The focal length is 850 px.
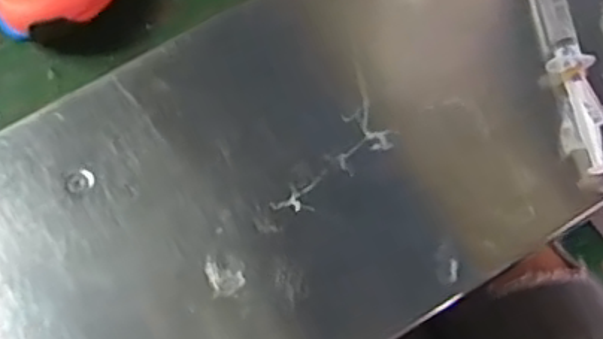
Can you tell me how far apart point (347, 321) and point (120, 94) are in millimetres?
201

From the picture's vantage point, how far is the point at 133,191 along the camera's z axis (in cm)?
52.0

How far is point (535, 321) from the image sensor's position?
625mm

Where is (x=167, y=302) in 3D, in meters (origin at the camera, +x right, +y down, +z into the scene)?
(-0.076, 0.076, 0.495)

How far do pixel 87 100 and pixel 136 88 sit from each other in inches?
1.22

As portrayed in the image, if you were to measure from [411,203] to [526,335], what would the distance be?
183 millimetres

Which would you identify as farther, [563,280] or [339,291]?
[563,280]

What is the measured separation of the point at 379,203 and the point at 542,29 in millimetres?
163

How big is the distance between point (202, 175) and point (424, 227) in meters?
0.138

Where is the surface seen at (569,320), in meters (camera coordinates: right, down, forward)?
(0.201, 0.113, 0.618)

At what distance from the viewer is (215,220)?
1.669 feet

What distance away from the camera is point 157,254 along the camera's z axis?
50.5 centimetres

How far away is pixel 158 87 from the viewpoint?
540mm

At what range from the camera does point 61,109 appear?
542mm

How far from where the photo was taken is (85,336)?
48.6 centimetres

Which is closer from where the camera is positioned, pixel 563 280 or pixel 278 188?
pixel 278 188

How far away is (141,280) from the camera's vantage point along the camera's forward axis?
500 mm

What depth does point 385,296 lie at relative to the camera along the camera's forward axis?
49.0cm

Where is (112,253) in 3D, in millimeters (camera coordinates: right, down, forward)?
(-109, 49, 506)

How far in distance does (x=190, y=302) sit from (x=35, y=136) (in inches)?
5.64
